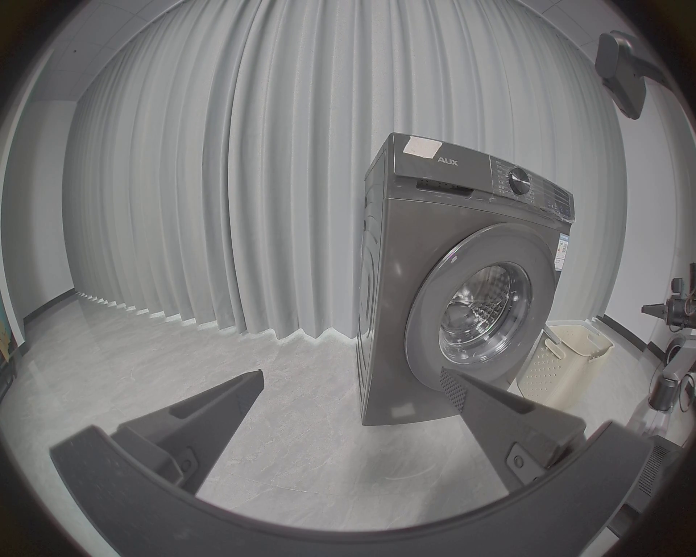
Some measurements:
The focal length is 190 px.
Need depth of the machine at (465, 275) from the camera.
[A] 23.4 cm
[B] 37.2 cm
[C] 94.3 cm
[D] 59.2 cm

[B] 37.2 cm

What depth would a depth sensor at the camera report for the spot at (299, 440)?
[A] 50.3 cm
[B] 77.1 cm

[A] 50.3 cm

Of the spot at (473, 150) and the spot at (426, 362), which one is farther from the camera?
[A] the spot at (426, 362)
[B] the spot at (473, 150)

[A] the spot at (426, 362)

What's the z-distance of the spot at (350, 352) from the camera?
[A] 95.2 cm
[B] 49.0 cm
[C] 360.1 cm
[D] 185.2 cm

[A] 95.2 cm

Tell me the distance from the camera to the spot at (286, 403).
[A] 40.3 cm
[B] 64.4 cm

[B] 64.4 cm

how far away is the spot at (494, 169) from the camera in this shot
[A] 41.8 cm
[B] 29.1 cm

[B] 29.1 cm

